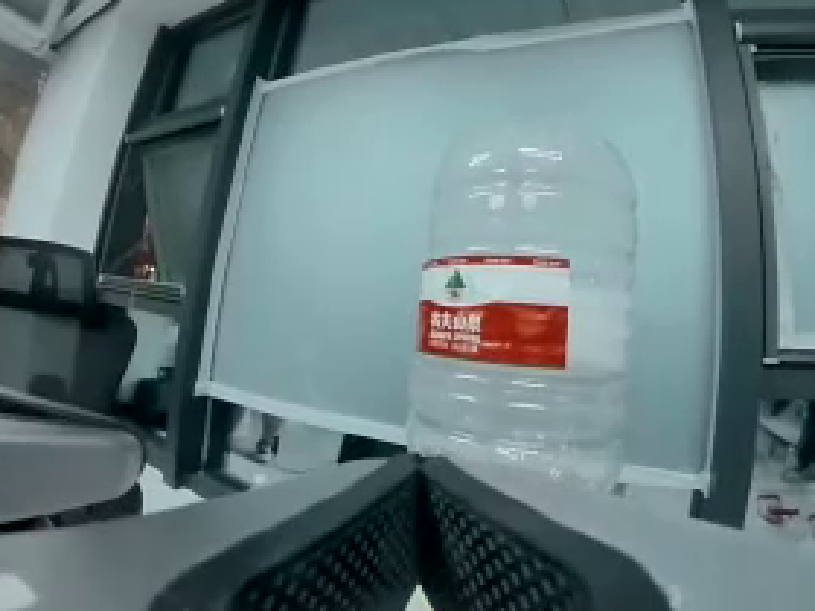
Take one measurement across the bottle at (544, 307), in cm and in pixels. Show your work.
Physical span ≈ 20.1 cm
Endpoints: (421, 300), (628, 312)
Span in pixels = √((628 - 421)² + (312 - 300)²) = 207 px
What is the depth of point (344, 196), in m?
1.376
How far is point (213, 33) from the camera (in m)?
2.089
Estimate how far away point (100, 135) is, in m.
1.880
